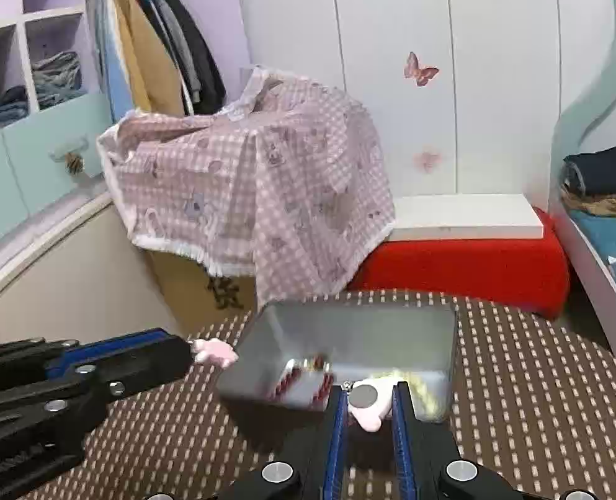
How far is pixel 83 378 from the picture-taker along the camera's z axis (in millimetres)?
107

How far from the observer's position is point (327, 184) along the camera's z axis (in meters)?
0.995

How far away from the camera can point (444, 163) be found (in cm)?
140.2

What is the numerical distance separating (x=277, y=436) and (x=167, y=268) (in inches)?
34.88

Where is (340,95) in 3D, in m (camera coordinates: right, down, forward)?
(0.094, -0.519, 1.208)

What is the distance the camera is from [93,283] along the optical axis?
0.851m

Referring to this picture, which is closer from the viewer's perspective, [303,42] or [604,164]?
[604,164]

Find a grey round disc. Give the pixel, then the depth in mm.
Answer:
(367, 398), 125 mm

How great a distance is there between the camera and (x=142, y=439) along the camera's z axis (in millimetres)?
280

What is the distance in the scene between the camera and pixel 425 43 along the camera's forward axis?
1206mm

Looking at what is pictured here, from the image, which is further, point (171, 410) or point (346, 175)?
point (346, 175)

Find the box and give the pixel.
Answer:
(348, 317)

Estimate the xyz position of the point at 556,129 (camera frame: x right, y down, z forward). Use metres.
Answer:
(0.906, -0.496, 1.186)

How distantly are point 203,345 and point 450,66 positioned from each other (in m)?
1.390

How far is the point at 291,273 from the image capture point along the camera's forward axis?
0.832 metres

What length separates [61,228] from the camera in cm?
79.1

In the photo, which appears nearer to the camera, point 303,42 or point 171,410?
point 171,410

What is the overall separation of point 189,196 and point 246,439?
2.315 feet

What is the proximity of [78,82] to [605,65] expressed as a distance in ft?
5.813
